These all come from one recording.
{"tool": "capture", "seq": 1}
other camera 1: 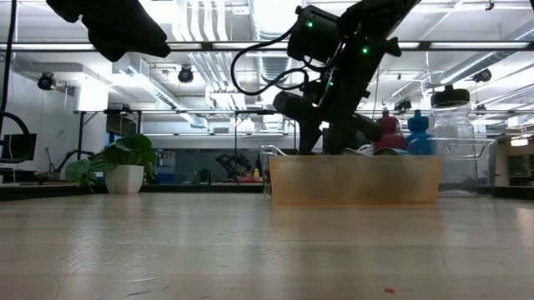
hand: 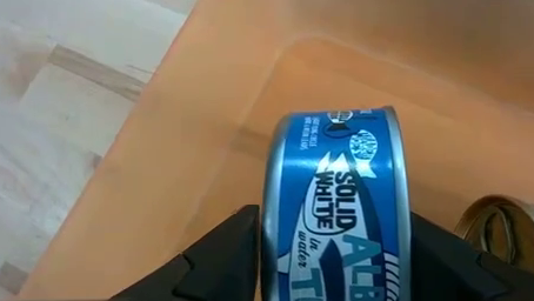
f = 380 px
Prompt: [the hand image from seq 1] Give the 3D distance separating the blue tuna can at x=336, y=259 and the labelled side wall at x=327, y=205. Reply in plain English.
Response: The blue tuna can at x=336, y=259 and the labelled side wall at x=327, y=205 are 1.2 centimeters apart.

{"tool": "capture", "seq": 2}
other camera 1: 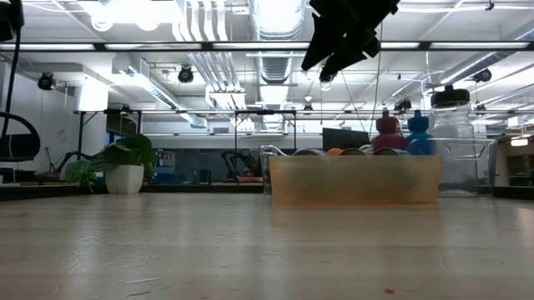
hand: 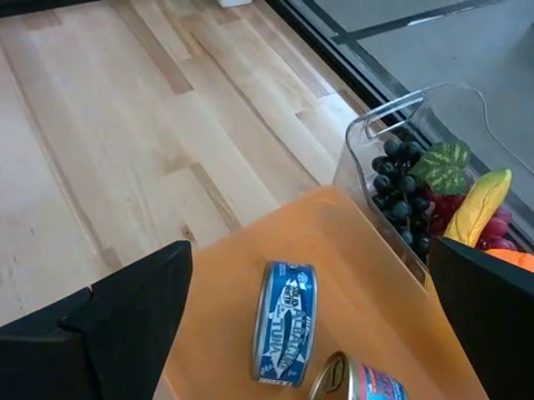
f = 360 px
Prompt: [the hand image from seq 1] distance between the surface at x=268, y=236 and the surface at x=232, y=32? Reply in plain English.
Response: As the crow flies, the surface at x=268, y=236 to the surface at x=232, y=32 is 9.4 centimeters.

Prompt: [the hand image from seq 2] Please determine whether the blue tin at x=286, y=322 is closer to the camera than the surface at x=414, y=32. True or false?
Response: true

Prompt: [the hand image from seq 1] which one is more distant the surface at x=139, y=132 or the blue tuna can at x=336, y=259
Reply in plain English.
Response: From the camera's viewpoint, the farther of the surface at x=139, y=132 and the blue tuna can at x=336, y=259 is the surface at x=139, y=132.

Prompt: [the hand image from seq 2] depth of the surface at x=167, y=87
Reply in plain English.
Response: The surface at x=167, y=87 has a depth from the camera of 42.6 centimeters.

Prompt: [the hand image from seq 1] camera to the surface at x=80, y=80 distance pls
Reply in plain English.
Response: The distance from the camera to the surface at x=80, y=80 comes out to 21.4 centimeters.

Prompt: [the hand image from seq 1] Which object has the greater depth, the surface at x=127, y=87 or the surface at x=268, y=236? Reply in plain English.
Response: For the surface at x=127, y=87 versus the surface at x=268, y=236, the deeper object is the surface at x=127, y=87.

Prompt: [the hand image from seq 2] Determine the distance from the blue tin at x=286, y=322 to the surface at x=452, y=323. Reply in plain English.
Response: A string stretched from the blue tin at x=286, y=322 to the surface at x=452, y=323 would measure 13.6 centimeters.

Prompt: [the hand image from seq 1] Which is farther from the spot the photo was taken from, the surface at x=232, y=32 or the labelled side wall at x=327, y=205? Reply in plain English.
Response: Of the two, the surface at x=232, y=32 and the labelled side wall at x=327, y=205, the farther is the surface at x=232, y=32.

